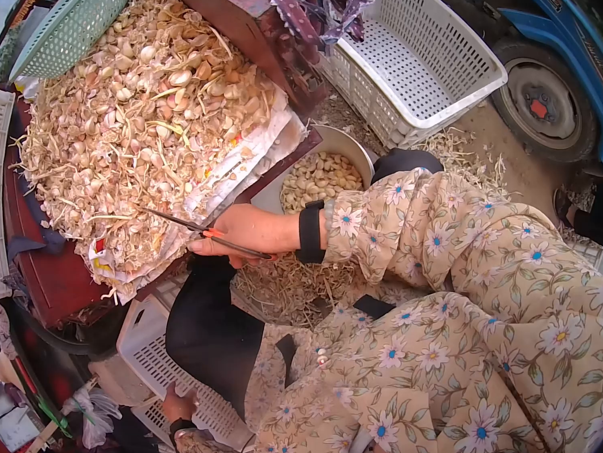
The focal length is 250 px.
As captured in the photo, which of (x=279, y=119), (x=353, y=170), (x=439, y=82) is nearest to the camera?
(x=279, y=119)

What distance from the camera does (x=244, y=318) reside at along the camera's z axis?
1.539 ft

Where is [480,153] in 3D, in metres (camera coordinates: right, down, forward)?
(0.633, -0.257, 0.676)

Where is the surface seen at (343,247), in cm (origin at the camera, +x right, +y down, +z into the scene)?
(4.3, 2.1, 24.9)

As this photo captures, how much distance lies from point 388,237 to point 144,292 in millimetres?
483

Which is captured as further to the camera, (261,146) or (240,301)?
(240,301)

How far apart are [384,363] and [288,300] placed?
0.568 metres

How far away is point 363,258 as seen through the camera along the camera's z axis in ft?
0.805

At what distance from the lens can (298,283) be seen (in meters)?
0.719

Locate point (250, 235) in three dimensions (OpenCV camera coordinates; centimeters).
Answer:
(-5.5, 1.0, 26.5)

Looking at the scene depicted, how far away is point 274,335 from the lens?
15.80 inches

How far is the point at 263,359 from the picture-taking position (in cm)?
37.5

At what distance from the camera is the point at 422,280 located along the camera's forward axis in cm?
25.3

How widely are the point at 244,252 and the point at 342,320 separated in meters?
0.163

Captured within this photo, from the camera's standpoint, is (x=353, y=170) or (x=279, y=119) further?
(x=353, y=170)

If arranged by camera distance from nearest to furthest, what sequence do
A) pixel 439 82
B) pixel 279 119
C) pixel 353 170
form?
pixel 279 119 < pixel 353 170 < pixel 439 82

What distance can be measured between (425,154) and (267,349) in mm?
389

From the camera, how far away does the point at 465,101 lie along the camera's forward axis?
0.399m

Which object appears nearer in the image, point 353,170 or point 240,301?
point 353,170

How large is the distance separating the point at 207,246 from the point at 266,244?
7.2 centimetres

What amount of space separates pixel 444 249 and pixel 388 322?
0.292 feet

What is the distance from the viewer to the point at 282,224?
0.265 metres

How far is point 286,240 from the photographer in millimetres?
262
